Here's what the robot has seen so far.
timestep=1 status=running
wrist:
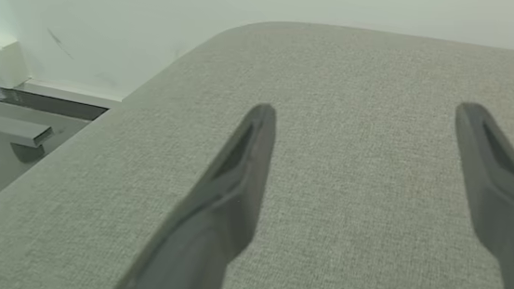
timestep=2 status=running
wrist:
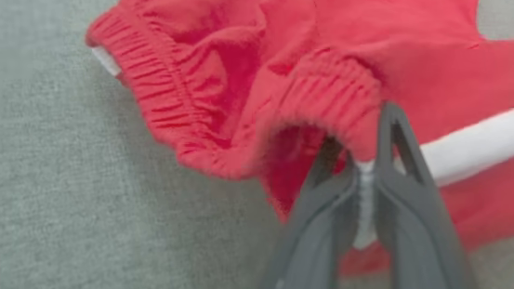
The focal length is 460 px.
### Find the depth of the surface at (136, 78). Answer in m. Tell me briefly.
Maybe 0.189 m.

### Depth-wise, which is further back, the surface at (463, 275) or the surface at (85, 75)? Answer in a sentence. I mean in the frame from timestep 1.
The farther one is the surface at (85, 75).

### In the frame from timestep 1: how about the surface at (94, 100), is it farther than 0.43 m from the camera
yes

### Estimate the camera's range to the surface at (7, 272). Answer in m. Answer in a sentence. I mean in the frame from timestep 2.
It's roughly 0.173 m from the lens.

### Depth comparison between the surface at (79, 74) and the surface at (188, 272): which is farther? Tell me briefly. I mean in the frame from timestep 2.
the surface at (79, 74)

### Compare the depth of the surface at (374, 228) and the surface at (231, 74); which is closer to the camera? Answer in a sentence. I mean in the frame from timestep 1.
The surface at (374, 228) is nearer the lens.

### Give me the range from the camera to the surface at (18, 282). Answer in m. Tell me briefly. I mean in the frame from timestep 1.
0.276 m.

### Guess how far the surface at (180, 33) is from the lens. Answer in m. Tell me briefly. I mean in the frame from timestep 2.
Roughly 0.205 m from the viewpoint.

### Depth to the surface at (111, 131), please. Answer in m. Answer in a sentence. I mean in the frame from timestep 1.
The surface at (111, 131) sits about 0.388 m away.

